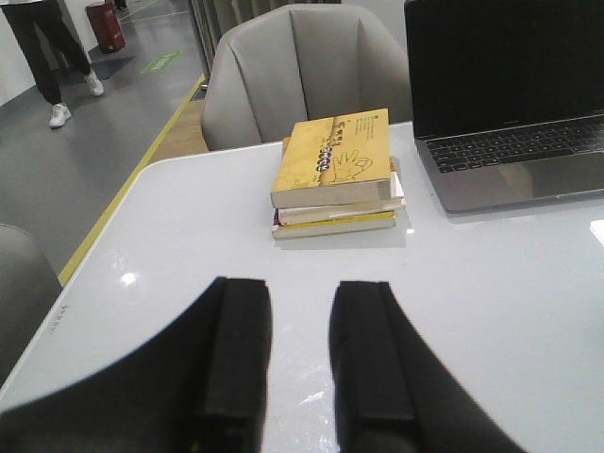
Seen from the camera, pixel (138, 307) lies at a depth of 52.6 centimeters.
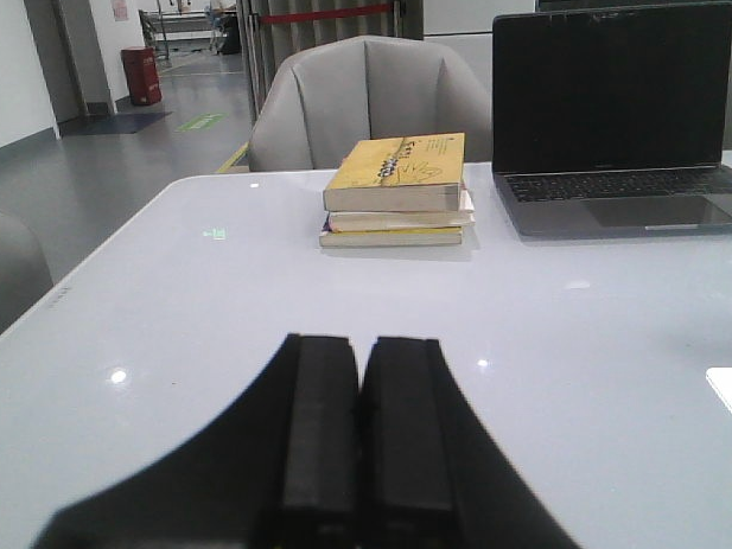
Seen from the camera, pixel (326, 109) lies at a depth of 113.8 centimeters.
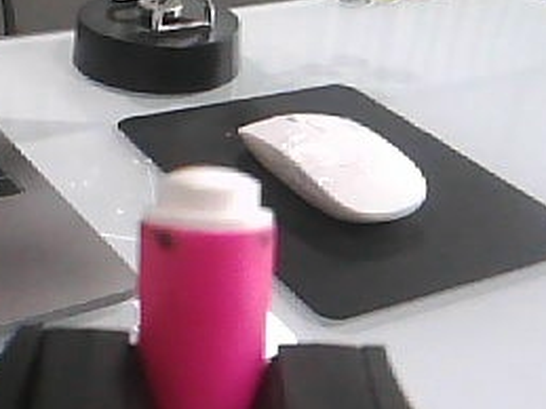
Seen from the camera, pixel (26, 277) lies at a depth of 42.1 centimeters.
